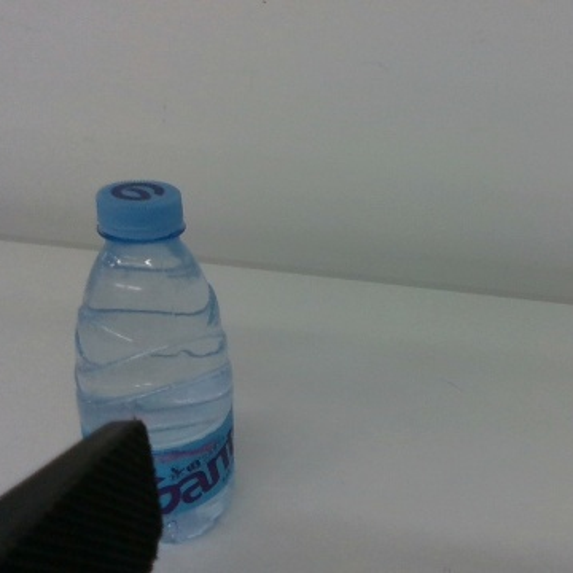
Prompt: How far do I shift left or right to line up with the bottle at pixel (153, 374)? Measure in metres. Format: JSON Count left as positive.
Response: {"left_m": 0.104}

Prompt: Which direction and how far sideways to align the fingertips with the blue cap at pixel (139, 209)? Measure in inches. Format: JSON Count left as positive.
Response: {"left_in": 4.0}

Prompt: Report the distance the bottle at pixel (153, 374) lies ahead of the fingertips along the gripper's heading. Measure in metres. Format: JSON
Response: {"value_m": 0.159}

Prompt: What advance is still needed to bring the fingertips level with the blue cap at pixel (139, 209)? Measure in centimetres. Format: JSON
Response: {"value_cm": 16.1}

